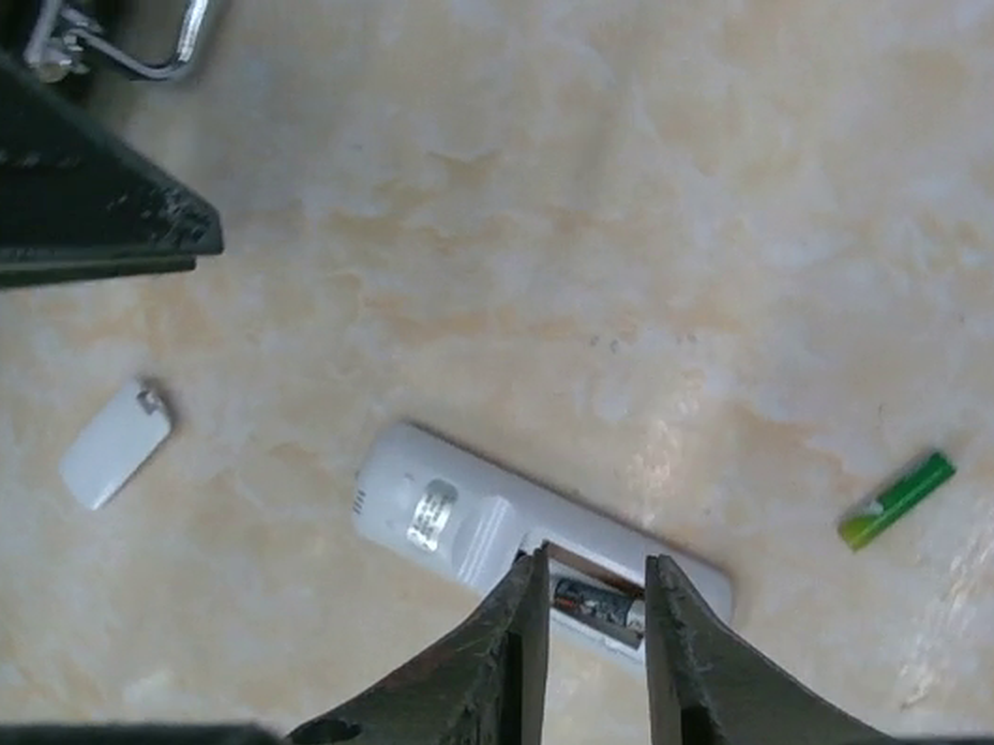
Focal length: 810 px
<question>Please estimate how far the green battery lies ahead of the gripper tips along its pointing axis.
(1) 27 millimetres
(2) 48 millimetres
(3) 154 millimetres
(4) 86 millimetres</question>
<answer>4</answer>
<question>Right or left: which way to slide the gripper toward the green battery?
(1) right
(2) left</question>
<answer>1</answer>
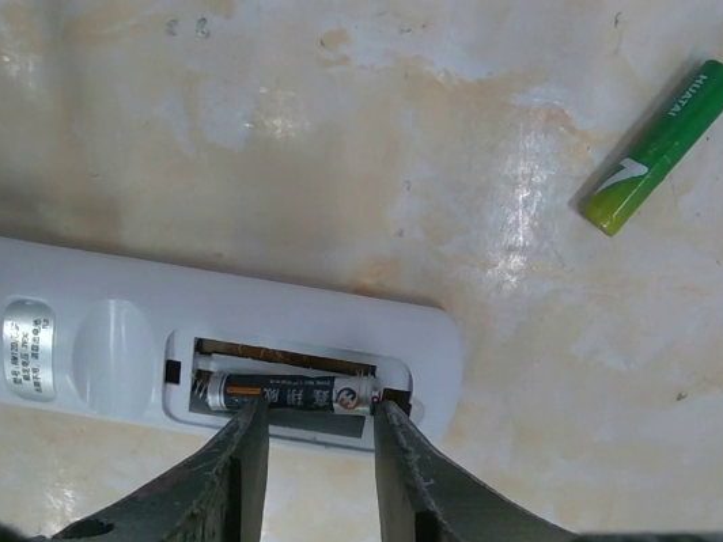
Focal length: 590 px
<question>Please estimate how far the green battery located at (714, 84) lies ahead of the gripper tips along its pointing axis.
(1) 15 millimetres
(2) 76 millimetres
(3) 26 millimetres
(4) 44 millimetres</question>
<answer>4</answer>
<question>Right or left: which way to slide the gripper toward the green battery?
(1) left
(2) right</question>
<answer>2</answer>
